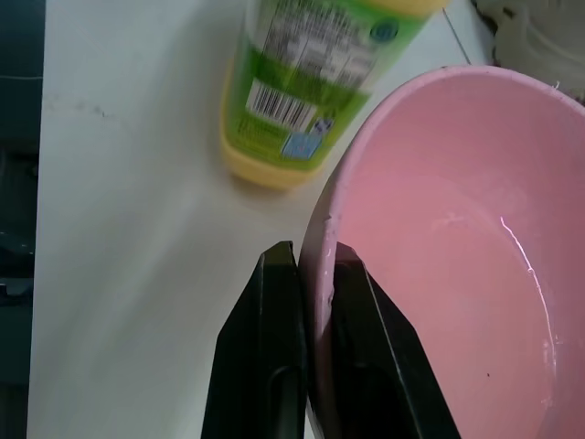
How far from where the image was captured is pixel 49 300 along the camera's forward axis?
176 mm

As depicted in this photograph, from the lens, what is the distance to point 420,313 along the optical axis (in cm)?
13.3

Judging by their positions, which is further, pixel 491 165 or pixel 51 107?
pixel 51 107

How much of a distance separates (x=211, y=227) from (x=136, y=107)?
0.311 feet

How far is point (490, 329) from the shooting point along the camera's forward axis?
0.465 ft

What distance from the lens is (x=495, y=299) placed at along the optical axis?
0.477 ft

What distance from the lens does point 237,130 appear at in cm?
18.6

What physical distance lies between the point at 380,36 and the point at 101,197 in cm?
16.8

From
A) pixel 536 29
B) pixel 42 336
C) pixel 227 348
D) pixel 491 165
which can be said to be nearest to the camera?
pixel 227 348

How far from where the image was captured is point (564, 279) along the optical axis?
0.494 ft

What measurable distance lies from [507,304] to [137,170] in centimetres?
20.4

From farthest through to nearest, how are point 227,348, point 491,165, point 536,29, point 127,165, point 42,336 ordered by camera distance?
point 536,29
point 127,165
point 42,336
point 491,165
point 227,348

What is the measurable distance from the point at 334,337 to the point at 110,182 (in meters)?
0.188

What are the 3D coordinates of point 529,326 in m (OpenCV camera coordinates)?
(0.100, 0.045, 0.148)

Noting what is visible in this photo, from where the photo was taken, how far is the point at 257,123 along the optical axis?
0.174 m

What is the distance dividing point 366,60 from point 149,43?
0.626 ft

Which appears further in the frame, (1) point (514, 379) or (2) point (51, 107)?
(2) point (51, 107)

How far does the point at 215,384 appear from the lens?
0.189 feet

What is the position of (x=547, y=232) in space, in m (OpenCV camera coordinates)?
(0.106, 0.006, 0.148)

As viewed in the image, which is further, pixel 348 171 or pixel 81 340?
pixel 81 340

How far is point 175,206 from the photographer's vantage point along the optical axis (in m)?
0.216

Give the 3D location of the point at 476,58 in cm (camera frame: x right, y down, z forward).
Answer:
(19.7, -16.7, 37.6)

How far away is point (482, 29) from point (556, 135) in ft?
1.170
